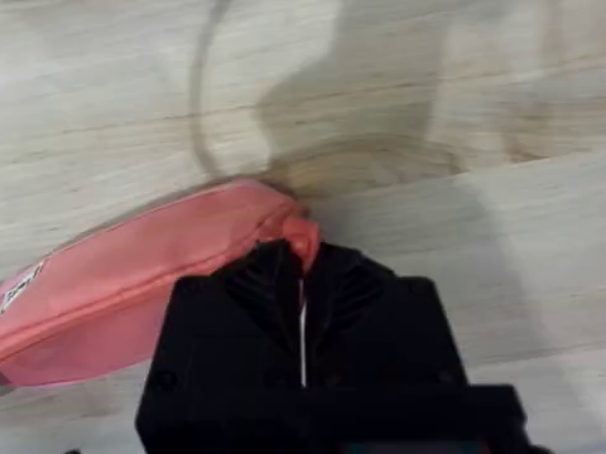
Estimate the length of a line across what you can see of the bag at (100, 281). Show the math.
True size ≈ 8.2 cm
Opposite edges: (79, 239), (140, 361)
Apparent size = sqrt((140 - 79)^2 + (361 - 239)^2) = 136 px
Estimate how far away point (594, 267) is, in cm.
29.1
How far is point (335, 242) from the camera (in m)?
0.293
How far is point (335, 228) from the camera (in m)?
0.290
